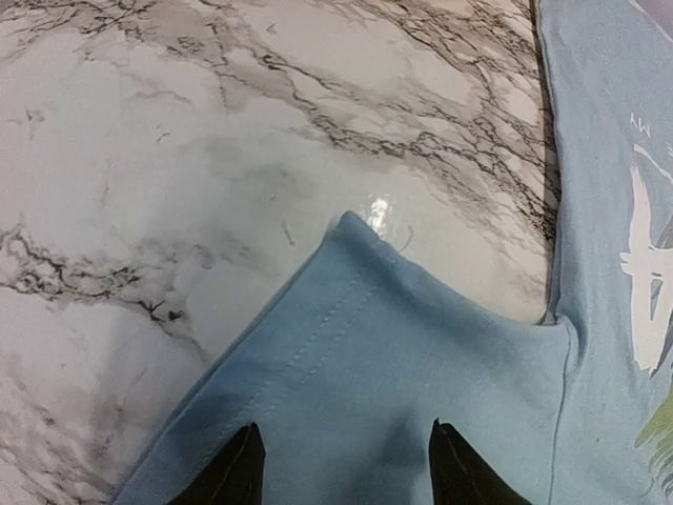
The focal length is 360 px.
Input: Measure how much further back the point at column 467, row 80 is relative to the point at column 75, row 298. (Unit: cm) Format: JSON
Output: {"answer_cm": 5.1}
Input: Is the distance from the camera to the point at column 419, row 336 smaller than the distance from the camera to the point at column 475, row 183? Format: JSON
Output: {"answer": true}
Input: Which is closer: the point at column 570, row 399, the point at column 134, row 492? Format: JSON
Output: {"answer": "point at column 134, row 492"}
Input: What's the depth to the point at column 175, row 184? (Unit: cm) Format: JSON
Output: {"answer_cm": 10.8}
